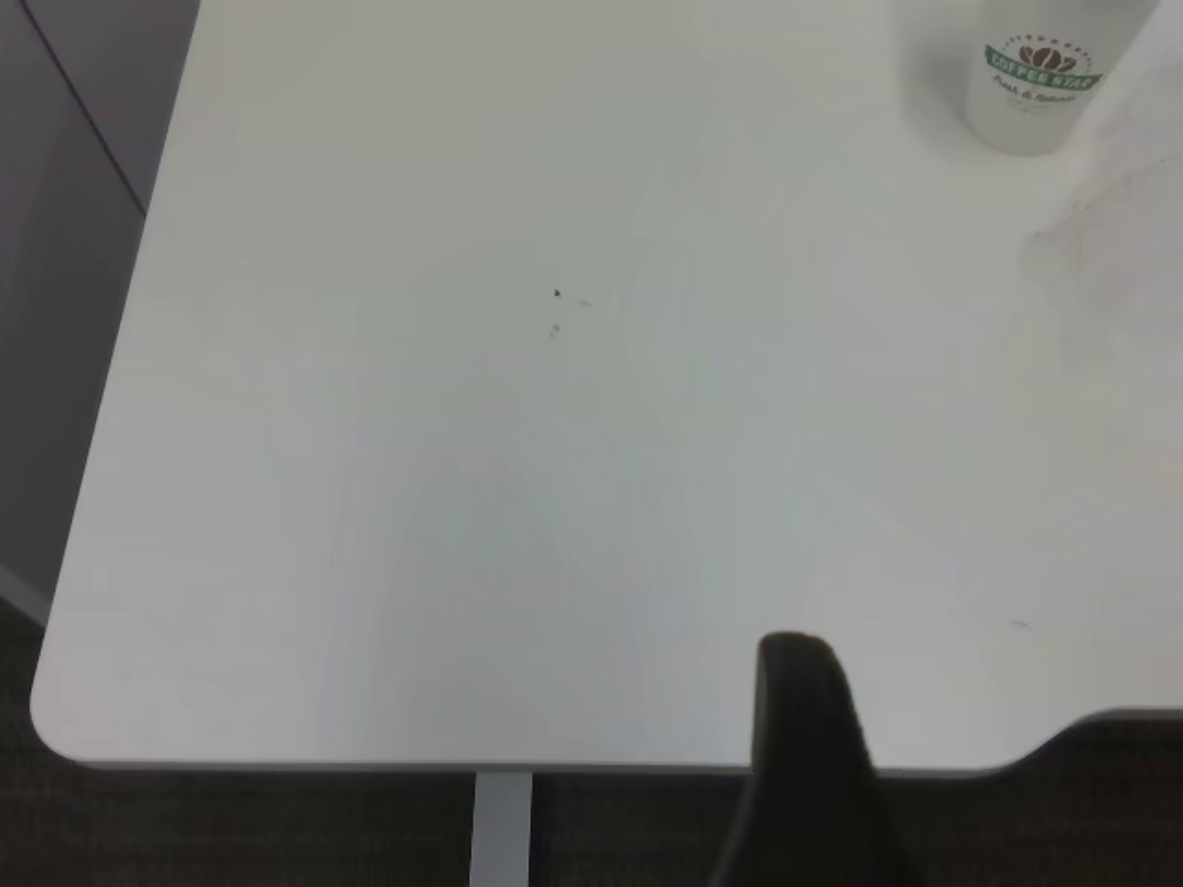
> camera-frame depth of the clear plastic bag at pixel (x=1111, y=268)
0.569 m from the camera.
